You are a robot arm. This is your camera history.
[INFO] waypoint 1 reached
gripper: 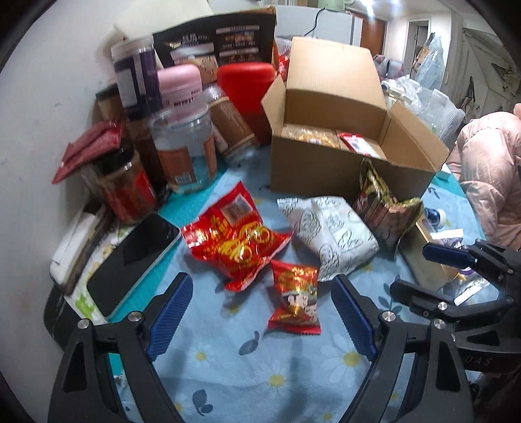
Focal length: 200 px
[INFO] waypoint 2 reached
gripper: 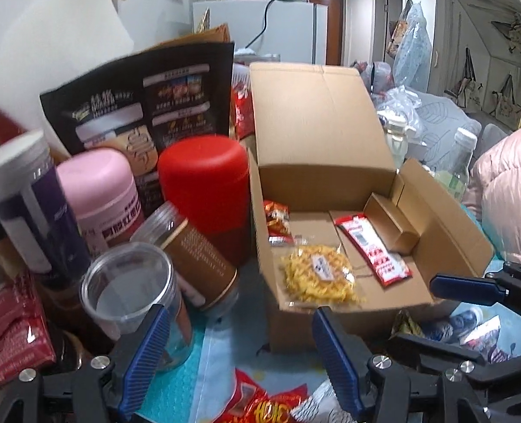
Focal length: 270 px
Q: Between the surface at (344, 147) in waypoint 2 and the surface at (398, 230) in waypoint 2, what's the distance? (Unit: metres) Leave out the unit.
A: 0.153
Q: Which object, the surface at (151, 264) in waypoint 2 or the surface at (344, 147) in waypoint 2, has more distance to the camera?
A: surface at (344, 147) in waypoint 2
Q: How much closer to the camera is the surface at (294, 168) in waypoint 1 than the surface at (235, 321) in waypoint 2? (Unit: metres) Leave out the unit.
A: 0.045
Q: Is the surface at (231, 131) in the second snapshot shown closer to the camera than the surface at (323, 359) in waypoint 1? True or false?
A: false
